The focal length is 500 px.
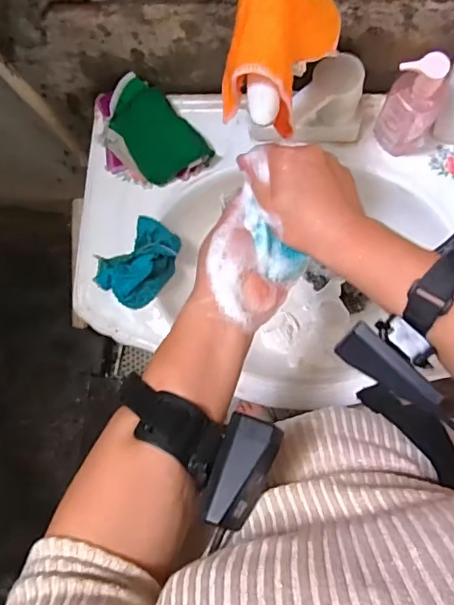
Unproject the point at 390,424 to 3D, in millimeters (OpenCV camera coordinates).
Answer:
(137, 103, 426)

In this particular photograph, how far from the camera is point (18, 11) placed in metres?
0.601

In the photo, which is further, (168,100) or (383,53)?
(168,100)

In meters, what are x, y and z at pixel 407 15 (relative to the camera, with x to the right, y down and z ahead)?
(0.190, -0.302, 0.533)

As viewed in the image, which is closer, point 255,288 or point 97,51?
point 255,288

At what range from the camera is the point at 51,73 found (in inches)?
27.58

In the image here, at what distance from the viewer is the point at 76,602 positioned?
252mm

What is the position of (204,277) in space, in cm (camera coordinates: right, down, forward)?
(-1.6, -1.9, 37.1)

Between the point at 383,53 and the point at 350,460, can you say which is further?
the point at 383,53

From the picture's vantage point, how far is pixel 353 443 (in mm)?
392

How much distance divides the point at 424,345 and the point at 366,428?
12.4cm

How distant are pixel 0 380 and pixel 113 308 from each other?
107.5 centimetres

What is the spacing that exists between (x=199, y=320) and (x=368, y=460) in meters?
0.163

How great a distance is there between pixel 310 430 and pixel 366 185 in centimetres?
37.5

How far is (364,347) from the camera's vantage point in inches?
13.19

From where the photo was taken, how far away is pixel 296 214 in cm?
38.2

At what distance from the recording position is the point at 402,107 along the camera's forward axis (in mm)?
578

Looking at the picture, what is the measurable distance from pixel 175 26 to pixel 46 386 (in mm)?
1224

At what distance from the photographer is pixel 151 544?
0.296 meters

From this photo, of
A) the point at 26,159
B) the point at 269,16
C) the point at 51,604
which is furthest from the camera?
the point at 26,159

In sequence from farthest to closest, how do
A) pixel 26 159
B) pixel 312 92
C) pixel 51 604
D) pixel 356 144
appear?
pixel 26 159
pixel 356 144
pixel 312 92
pixel 51 604

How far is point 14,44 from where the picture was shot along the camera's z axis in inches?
26.08

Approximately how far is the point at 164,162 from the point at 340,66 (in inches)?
10.08
